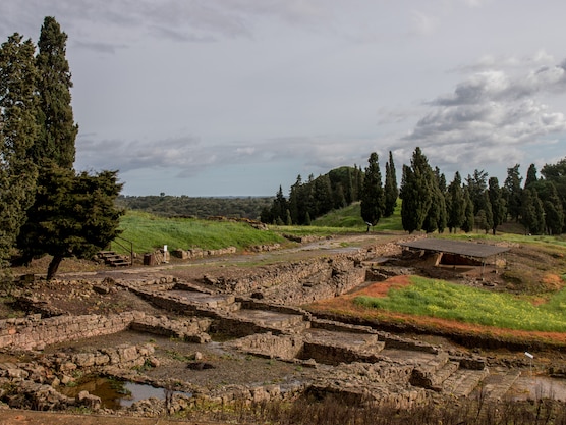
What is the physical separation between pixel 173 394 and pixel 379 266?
31337 millimetres

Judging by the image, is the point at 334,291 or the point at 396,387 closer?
the point at 396,387

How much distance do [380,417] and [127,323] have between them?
11418 mm

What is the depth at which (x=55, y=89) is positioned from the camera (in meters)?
29.0

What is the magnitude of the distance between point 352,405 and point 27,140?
561 inches

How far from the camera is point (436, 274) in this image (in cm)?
3924

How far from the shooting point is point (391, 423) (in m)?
9.88

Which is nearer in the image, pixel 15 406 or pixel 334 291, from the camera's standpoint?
pixel 15 406

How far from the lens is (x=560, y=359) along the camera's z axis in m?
22.6

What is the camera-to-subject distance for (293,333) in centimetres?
1975

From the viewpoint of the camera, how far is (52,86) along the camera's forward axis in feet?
94.8

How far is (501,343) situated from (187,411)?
17.6 metres

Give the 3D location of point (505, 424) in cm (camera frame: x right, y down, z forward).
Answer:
(434, 413, 1018)

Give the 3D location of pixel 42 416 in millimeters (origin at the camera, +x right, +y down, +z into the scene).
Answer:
(-4093, 3465, 9066)

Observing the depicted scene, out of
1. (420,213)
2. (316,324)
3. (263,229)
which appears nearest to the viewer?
(316,324)

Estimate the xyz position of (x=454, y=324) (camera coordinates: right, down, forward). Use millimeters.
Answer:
(8336, 5443, 25421)

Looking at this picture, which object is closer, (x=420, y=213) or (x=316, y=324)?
(x=316, y=324)

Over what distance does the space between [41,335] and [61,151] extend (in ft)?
51.2

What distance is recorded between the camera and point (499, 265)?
141ft

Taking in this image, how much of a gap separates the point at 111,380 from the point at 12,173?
29.2ft

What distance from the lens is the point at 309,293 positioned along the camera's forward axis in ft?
95.2

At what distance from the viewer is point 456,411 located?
1202 centimetres

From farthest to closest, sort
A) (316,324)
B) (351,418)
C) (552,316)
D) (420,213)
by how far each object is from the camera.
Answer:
(420,213) → (552,316) → (316,324) → (351,418)
